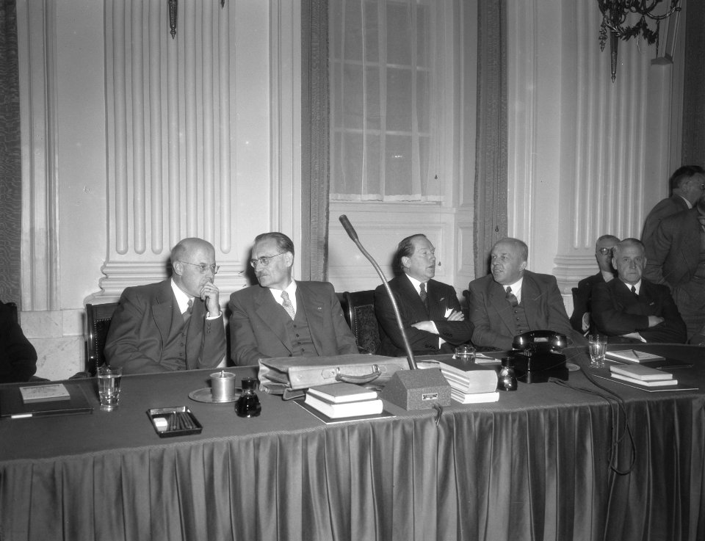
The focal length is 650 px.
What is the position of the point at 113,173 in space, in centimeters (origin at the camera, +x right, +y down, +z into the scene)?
(-151, -61, 407)

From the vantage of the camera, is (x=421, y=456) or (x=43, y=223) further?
(x=43, y=223)

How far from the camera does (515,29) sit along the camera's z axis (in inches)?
204

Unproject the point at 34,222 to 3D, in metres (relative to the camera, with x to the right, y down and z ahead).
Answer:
(-1.96, -0.29, 3.98)

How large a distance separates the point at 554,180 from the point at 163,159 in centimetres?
309

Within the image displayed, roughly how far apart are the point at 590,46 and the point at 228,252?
3.31 meters

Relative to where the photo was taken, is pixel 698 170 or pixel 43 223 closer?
pixel 43 223

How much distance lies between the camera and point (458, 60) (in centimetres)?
545

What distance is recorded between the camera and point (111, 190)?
4.07 metres

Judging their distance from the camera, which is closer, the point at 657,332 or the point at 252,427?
the point at 252,427

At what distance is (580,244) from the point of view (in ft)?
17.2

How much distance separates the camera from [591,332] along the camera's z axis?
4250 mm

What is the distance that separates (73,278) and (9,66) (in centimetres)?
133

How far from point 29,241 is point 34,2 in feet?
4.78

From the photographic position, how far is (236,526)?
1.81m

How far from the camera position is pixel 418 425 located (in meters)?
2.00

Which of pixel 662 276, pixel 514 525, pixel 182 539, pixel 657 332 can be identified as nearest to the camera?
pixel 182 539

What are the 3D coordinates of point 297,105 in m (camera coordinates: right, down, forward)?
(-0.39, -1.18, 4.59)

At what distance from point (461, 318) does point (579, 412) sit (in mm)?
1690

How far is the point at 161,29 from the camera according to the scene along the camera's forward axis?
4160mm

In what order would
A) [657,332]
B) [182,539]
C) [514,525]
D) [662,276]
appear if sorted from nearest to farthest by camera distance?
1. [182,539]
2. [514,525]
3. [657,332]
4. [662,276]

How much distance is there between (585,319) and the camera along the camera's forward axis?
14.3 ft

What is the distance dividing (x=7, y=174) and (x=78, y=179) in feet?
1.30
